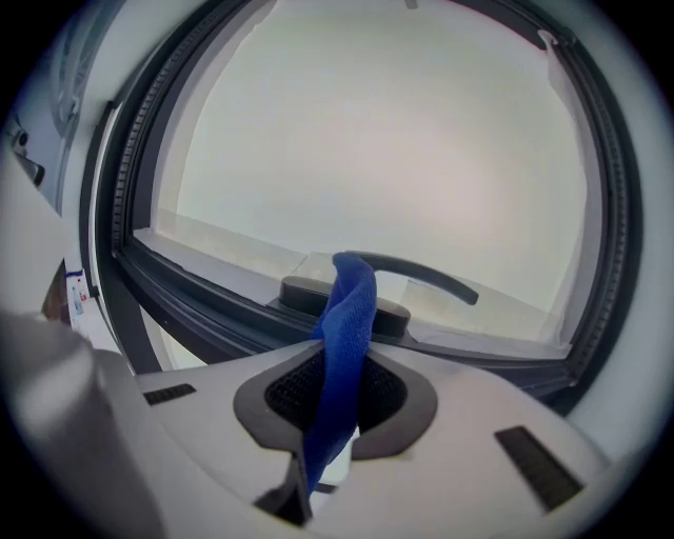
- Is there a crumpled blue cloth in this image? (Y/N)
- Y
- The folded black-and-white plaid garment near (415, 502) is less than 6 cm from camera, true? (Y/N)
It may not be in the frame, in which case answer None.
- None
- In this picture, how far from the camera is the spot at (205, 228)?
- 18.3 cm
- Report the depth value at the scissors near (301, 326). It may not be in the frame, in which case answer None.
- None
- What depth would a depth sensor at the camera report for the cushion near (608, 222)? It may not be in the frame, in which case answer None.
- None
